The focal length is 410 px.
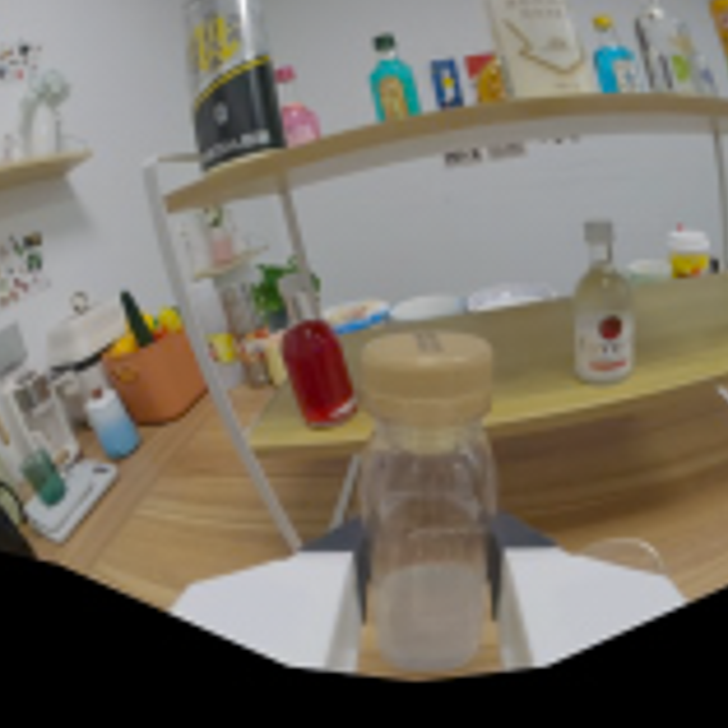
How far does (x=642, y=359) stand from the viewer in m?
0.228

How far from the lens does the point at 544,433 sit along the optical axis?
1.414 ft

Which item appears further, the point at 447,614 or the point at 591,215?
the point at 591,215

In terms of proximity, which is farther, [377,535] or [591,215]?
[591,215]

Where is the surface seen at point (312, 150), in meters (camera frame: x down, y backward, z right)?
(-0.101, -0.174, -0.027)

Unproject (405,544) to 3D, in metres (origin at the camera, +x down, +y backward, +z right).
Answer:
(0.050, -0.104, 0.010)

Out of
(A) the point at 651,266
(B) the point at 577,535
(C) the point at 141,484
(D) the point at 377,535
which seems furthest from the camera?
(A) the point at 651,266

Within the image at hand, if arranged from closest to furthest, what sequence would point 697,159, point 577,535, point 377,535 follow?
point 377,535
point 577,535
point 697,159

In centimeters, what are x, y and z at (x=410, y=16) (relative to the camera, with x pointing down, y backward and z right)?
(-171.9, -145.1, 16.6)

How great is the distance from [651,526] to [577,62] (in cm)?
35.4

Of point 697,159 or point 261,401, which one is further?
point 697,159

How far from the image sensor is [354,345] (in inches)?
15.59

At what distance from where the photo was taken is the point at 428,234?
76.32 inches

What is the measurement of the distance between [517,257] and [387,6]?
151.5cm

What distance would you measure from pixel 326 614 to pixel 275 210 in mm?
2184

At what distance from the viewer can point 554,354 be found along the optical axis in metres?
0.270

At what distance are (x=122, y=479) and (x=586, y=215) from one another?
6.984 ft

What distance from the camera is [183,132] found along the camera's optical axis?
4.152ft

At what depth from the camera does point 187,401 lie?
732mm

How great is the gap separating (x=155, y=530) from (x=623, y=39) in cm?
256.8

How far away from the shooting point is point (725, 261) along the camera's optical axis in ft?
1.006

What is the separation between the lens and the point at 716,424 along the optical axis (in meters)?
0.323

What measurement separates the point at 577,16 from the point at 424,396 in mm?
2333
